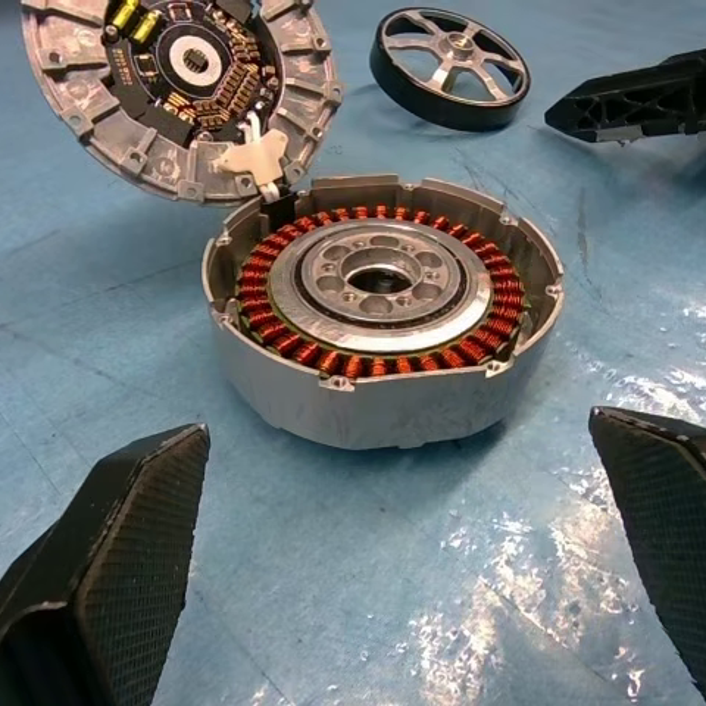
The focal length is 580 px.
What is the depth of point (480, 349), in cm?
13.6
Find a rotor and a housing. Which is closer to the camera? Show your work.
Rotor: pixel (449, 61), depth ≈ 29.0 cm
Housing: pixel (377, 414), depth ≈ 12.6 cm
Comparison: 12.6 < 29.0
Closer to the camera: housing
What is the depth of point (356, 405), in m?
0.124
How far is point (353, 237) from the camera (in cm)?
16.7
